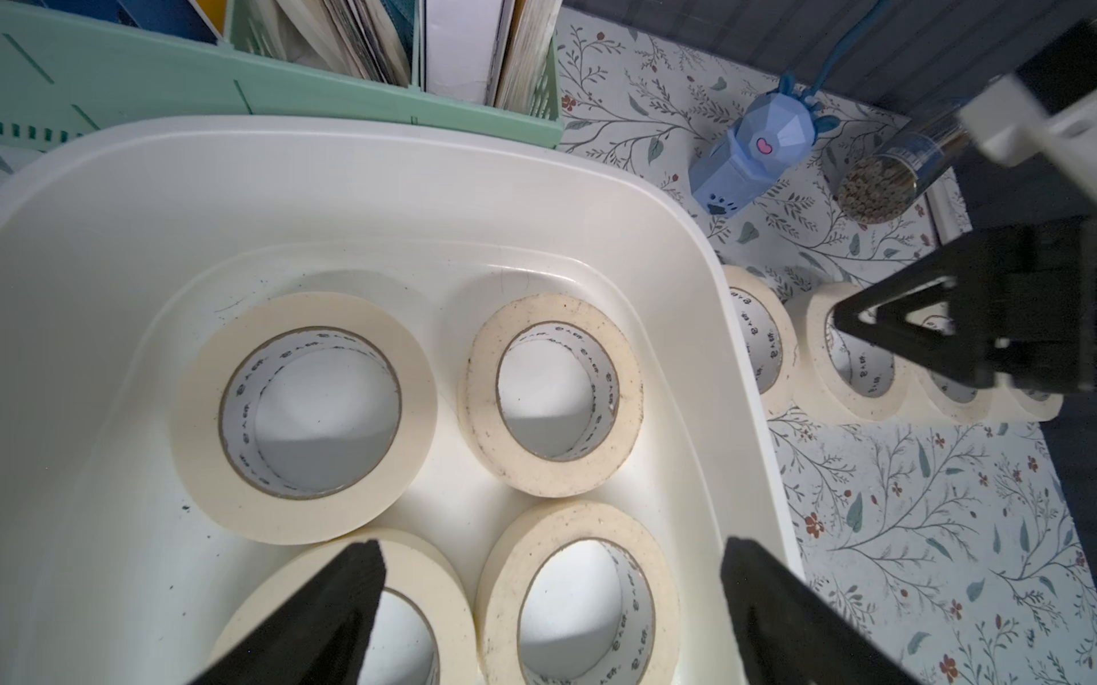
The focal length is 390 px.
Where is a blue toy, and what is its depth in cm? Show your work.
Pixel: (771, 136)
Endpoints: (778, 85), (824, 131)
Size in pixels = sqrt((824 - 778)^2 + (131 - 85)^2) = 65 px
Real size: about 4.8 cm
Distance = focal length * real size / size in pixels = 390 * 4.8 / 65 = 28.8 cm
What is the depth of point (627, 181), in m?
0.224
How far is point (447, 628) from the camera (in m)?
0.190
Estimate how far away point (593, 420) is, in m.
0.273
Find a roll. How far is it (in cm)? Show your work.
Pixel: (272, 507)
Endpoints: (239, 317), (368, 521)
Size in pixels = sqrt((368 - 239)^2 + (521 - 317)^2) = 241 px
Real size: about 11.6 cm
Distance = focal length * real size / size in pixels = 390 * 11.6 / 241 = 18.8 cm
